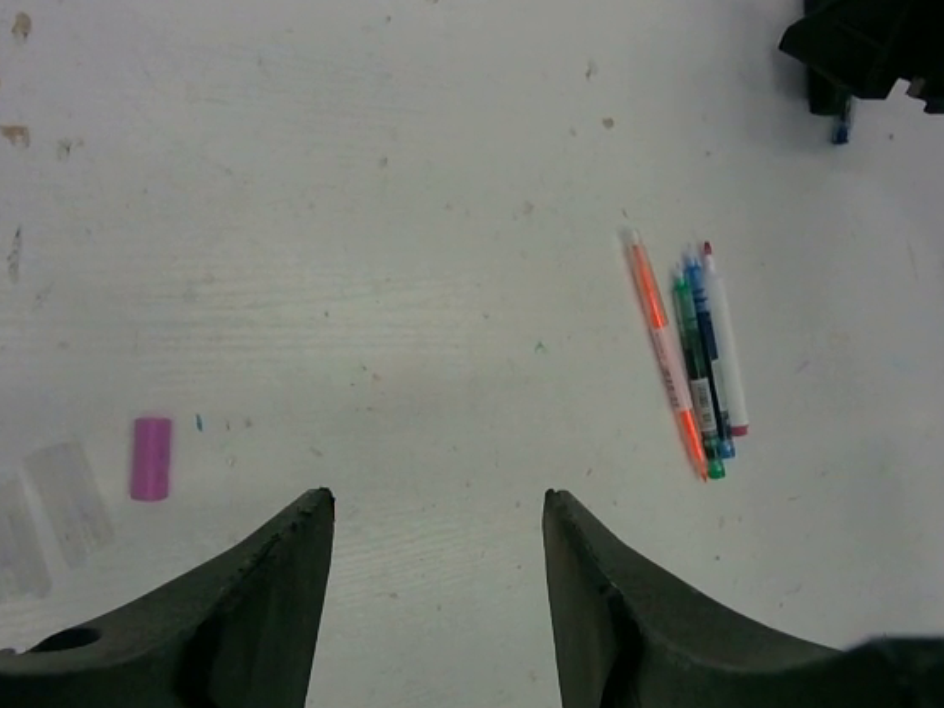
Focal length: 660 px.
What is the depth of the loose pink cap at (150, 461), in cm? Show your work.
Real span: about 3.2 cm
Endpoints: (149, 502), (153, 417)
Span in the image = sqrt((153 - 149)^2 + (502 - 417)^2) = 85 px
Distance from the camera = focal length * real span / span in the image = 660 * 3.2 / 85 = 24.8 cm
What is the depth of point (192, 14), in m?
0.251
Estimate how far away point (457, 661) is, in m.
0.307
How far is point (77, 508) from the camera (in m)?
0.236
